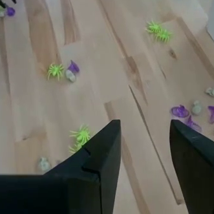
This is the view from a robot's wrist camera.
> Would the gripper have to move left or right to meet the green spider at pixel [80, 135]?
left
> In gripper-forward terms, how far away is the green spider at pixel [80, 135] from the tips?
about 0.15 m
